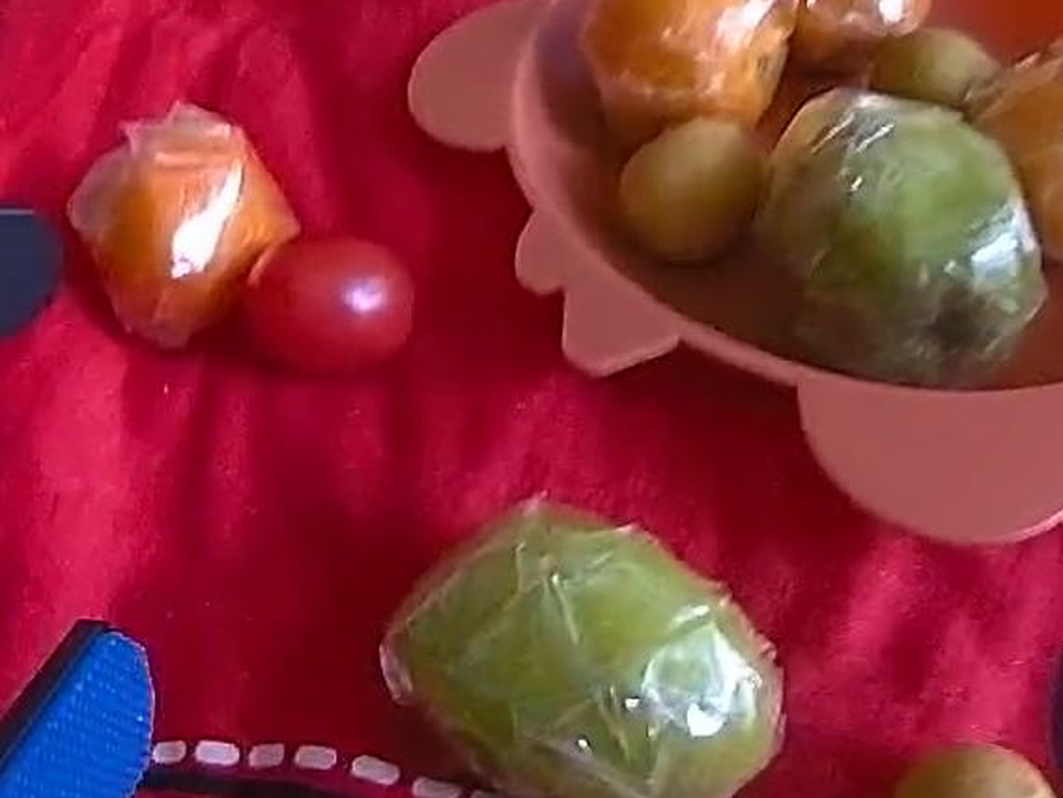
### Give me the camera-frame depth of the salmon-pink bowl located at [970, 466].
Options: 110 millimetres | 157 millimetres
157 millimetres

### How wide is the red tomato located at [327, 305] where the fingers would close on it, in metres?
0.031 metres.

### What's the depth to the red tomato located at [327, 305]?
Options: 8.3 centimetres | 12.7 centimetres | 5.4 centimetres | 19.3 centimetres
19.3 centimetres

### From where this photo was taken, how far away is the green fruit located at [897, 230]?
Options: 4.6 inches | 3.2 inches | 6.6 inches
6.6 inches

